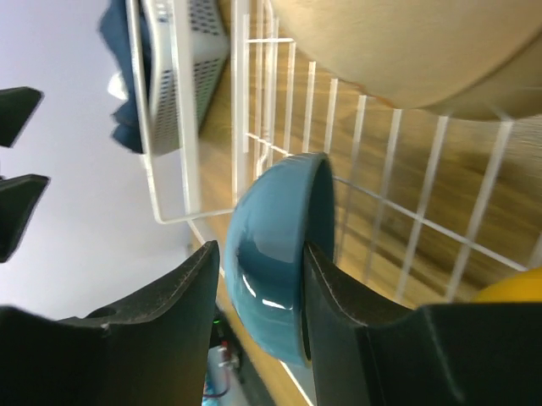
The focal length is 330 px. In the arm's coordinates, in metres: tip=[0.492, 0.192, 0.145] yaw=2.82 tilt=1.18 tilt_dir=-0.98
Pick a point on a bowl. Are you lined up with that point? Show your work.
Bowl: at (286, 209)
Where the gripper would land if it went straight down: (259, 248)
Offset right in the image: about 0.003 m
Offset up in the image: about 0.018 m
Image right, in the arm's axes = (cos(yaw), sin(yaw)) = (cos(2.82), sin(2.82)) = (-0.949, 0.316)
Image up, in the arm's axes = (-sin(yaw), cos(yaw)) = (-0.316, -0.949)
Move = offset right * image right + offset up * image up = 0.003 * (-0.949, 0.316) + 0.018 * (-0.316, -0.949) = (-0.009, -0.016) m
Target = tip + move = (0.492, 0.192) + (-0.009, -0.016) = (0.483, 0.176) m
Distance to move = sqrt((-0.009)^2 + (-0.016)^2) = 0.018 m
Lined up (within 0.02 m)? 0.018 < 0.02, so yes
